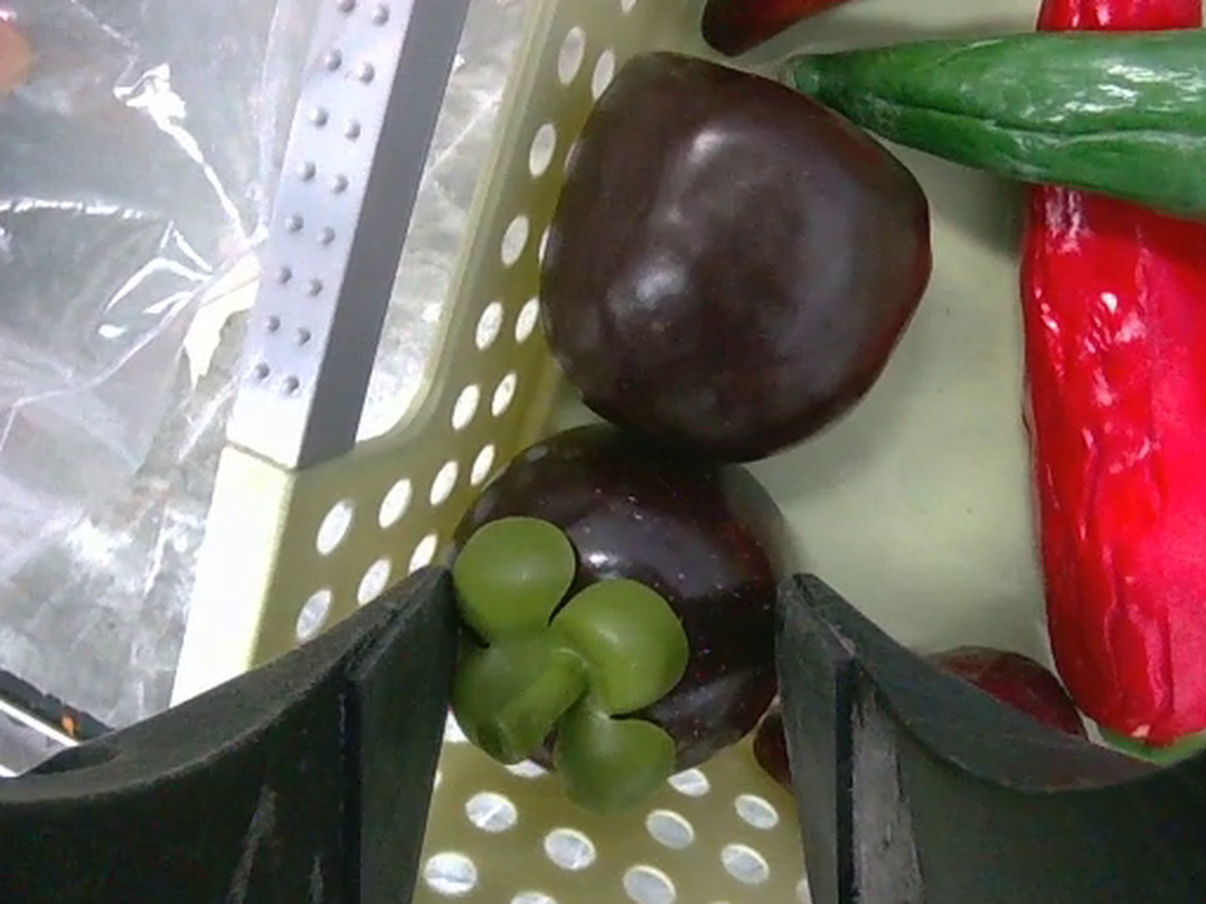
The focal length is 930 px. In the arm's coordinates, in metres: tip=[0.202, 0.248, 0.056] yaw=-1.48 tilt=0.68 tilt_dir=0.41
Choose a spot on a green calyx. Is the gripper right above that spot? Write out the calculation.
Green calyx: pixel (559, 669)
Spot straight below the gripper: (634, 580)
Gap right in the image ~ -0.006 m
Gap up in the image ~ -0.007 m
Image right, in the arm's axes = (cos(yaw), sin(yaw)) = (cos(-1.48), sin(-1.48)) = (0.091, -0.996)
Image up, in the arm's axes = (-sin(yaw), cos(yaw)) = (0.996, 0.091)
Move = gap right * image right + gap up * image up = -0.006 * (0.091, -0.996) + (-0.007) * (0.996, 0.091) = (-0.008, 0.005) m
New position = tip + move = (0.202, 0.248) + (-0.008, 0.005) = (0.194, 0.253) m
Distance to move = sqrt((-0.008)**2 + 0.005**2) = 0.009 m
Lined up (within 0.02 m)? 0.009 < 0.02, so yes
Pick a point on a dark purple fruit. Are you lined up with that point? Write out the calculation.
Dark purple fruit: pixel (738, 260)
Spot straight below the gripper: (634, 580)
Gap right in the image ~ 0.018 m
Gap up in the image ~ 0.051 m
Image right, in the arm's axes = (cos(yaw), sin(yaw)) = (cos(-1.48), sin(-1.48)) = (0.091, -0.996)
Image up, in the arm's axes = (-sin(yaw), cos(yaw)) = (0.996, 0.091)
Move = gap right * image right + gap up * image up = 0.018 * (0.091, -0.996) + 0.051 * (0.996, 0.091) = (0.052, -0.013) m
New position = tip + move = (0.202, 0.248) + (0.052, -0.013) = (0.254, 0.235) m
Distance to move = sqrt(0.052**2 + (-0.013)**2) = 0.054 m
Lined up (within 0.02 m)? 0.054 >= 0.02, so no
